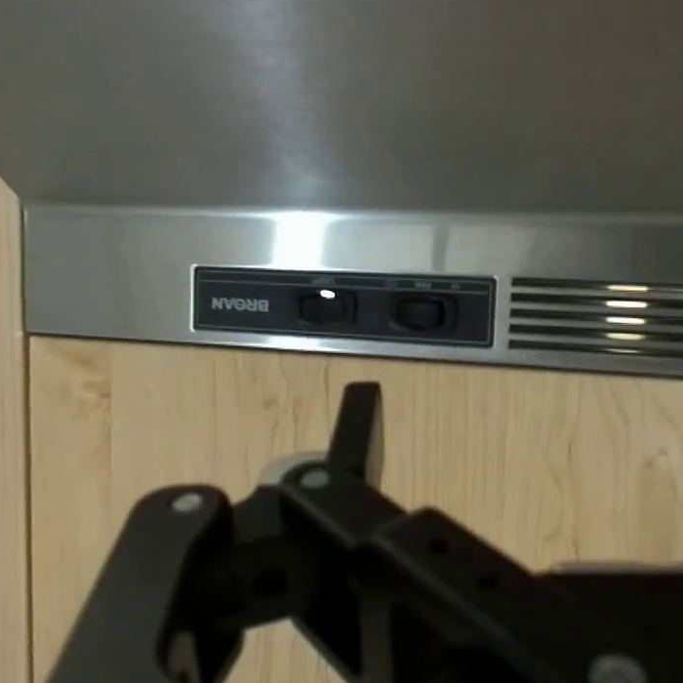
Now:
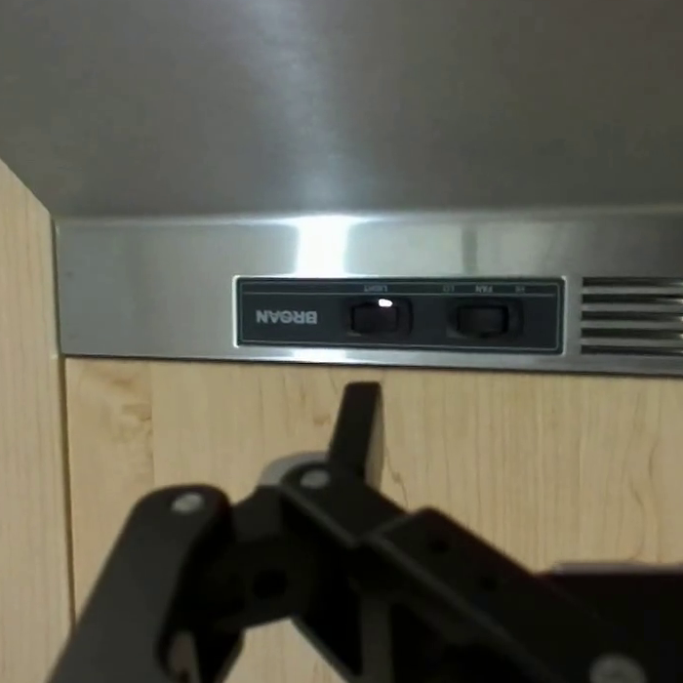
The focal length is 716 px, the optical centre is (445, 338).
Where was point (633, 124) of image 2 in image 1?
[550, 140]
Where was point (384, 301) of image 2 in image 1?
[326, 293]
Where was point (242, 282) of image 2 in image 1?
[199, 270]
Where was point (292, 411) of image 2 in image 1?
[243, 392]
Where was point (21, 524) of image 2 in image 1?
out of view
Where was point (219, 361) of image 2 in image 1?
[175, 343]
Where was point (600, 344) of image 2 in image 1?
[526, 340]
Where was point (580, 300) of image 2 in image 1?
[509, 298]
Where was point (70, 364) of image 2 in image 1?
[34, 342]
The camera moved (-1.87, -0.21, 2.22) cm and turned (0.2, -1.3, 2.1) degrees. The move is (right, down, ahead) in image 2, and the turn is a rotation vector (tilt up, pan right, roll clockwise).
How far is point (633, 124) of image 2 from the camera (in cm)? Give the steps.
Match in image 1: (550, 140)
Lens distortion: small
Without the rotation = (550, 140) rotated by (-0.2, 1.3, -2.1) degrees = (559, 138)
Parallax in x = 559 - 633 = -74 px
Pixels from centre = 559 - 445 = 114 px
Depth = (focal length * move right - pixels from centre * move ahead) / parallax = (716 * (-1.87) - 114 * 2.22) / (-74) = (-1338.92 - 253.08) / (-74) = -1592 / (-74) = 21.5 cm
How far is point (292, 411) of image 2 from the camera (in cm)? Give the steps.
Match in image 1: (243, 392)
Lens distortion: small
Without the rotation = (243, 392) rotated by (-0.2, 1.3, -2.1) degrees = (263, 401)
Parallax in x = 263 - 292 = -29 px
Pixels from centre = 263 - 445 = -182 px
Depth = (focal length * move right - pixels from centre * move ahead) / parallax = (716 * (-1.87) - (-182) * 2.22) / (-29) = (-1338.92 - (-404.04)) / (-29) = -934.88 / (-29) = 32.2 cm
